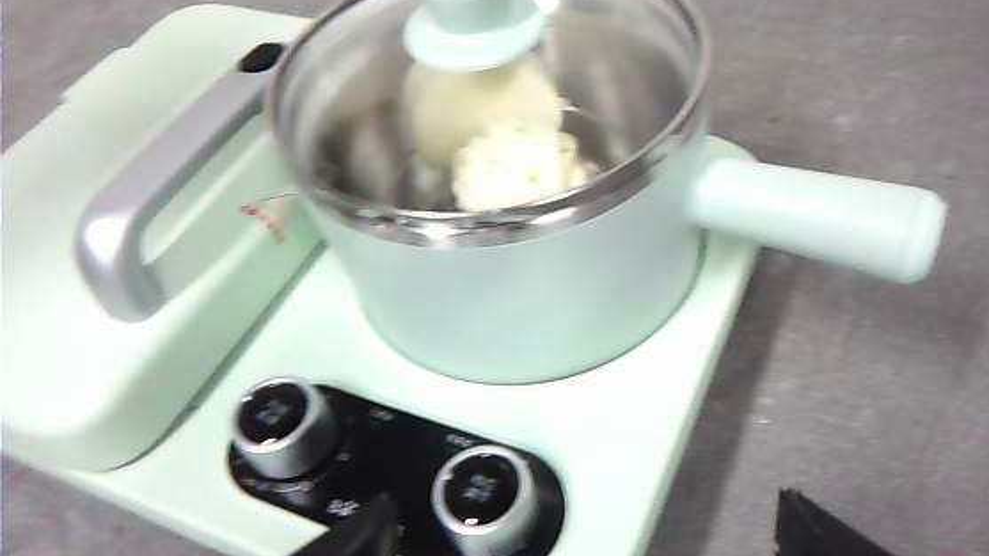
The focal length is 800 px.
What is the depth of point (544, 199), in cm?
24.3
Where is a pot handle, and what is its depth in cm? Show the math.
Position in the image: (865, 224)
Endpoints: (701, 177), (938, 243)
Size in the image = √((938 - 701)² + (243 - 177)²) = 246 px
Actual size ≈ 8.0 cm
Depth = focal length · actual size / size in the image = 800 · 8.0 / 246 = 26.0 cm
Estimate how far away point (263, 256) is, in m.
0.337
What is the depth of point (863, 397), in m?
0.355
